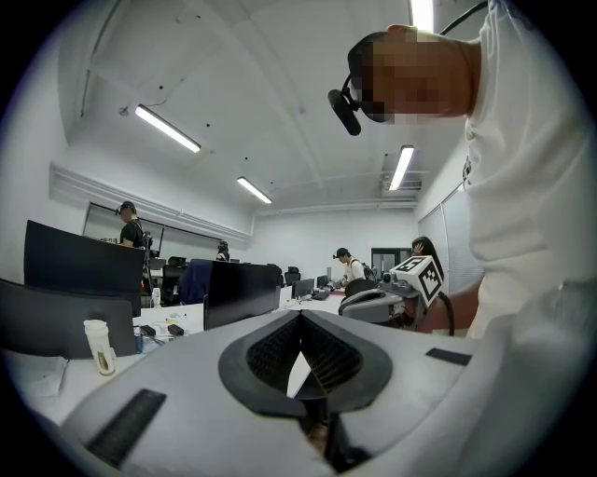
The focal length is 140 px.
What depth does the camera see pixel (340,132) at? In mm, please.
Its depth is about 2180 millimetres.
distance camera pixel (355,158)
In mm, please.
2769 millimetres, roughly.
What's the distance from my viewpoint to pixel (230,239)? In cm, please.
446 centimetres from the camera.
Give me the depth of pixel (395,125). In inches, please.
Approximately 72 inches.
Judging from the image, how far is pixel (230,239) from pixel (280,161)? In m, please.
It comes to 3.00 metres.
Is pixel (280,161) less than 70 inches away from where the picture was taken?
no
